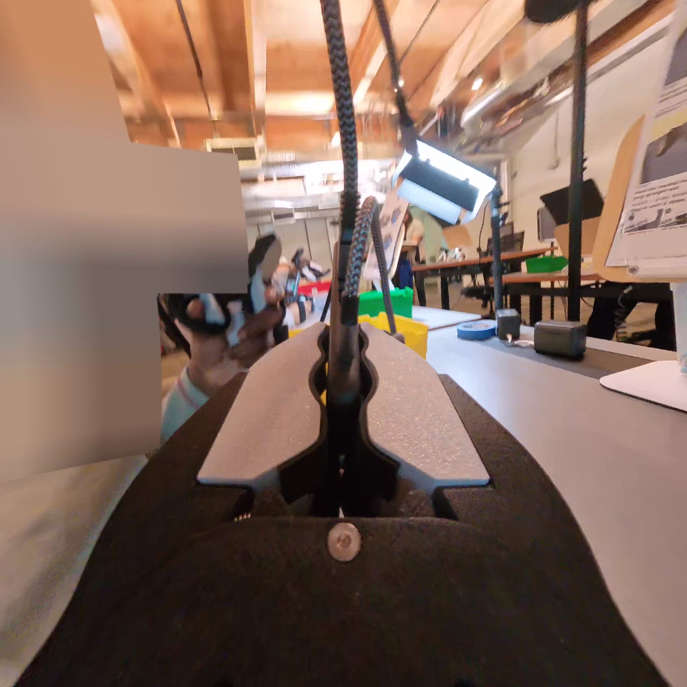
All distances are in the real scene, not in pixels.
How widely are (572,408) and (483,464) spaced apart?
415 millimetres

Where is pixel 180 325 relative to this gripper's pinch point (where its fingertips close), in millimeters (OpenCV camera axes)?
(-143, -7, 109)

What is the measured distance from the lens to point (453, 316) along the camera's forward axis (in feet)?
3.320

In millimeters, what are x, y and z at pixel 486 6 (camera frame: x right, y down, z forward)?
(1518, -3580, 3060)

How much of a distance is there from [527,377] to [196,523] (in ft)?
1.796

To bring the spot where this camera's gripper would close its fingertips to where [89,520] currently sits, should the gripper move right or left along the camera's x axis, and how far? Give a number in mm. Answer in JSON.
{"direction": "left", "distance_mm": 174}

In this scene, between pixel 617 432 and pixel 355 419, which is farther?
pixel 617 432

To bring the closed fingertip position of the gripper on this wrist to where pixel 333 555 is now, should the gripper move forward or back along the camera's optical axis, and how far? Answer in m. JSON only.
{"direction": "back", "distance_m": 0.096}

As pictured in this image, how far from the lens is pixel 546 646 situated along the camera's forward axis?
1.56 inches

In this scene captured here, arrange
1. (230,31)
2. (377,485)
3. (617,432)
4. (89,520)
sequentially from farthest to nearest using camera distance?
(230,31) → (617,432) → (89,520) → (377,485)

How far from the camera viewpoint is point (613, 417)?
34.9 cm

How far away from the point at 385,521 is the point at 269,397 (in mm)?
46

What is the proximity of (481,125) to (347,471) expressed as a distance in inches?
231.24

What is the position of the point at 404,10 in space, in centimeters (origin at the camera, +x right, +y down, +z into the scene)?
(55.0, -298.3, 258.2)

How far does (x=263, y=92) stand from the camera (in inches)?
132.50

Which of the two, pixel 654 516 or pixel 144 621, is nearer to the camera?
pixel 144 621

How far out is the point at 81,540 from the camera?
0.621ft

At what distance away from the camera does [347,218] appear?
100 millimetres

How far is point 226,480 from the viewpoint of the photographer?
6.3cm

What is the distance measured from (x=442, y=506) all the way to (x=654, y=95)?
63.1 cm

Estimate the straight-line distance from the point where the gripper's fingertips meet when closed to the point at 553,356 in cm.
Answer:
57.8

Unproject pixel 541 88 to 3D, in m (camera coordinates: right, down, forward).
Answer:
(2.335, -3.011, 3.404)

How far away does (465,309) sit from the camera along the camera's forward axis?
3923 mm

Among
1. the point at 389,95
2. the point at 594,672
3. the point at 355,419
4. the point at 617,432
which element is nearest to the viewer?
the point at 594,672

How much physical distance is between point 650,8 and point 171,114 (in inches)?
230.18

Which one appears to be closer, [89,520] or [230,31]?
[89,520]

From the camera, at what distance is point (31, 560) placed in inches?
6.16
